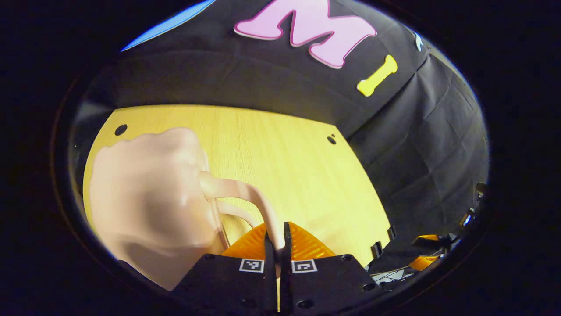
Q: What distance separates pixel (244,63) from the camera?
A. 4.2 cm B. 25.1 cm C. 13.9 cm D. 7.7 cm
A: B
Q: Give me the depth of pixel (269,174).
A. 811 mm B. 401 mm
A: B
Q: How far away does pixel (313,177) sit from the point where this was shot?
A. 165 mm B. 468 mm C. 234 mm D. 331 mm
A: B
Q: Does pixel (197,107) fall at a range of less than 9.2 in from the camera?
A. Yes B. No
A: B
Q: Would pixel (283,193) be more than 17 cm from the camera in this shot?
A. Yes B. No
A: A
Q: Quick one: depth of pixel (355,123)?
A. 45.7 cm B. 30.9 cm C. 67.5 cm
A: C
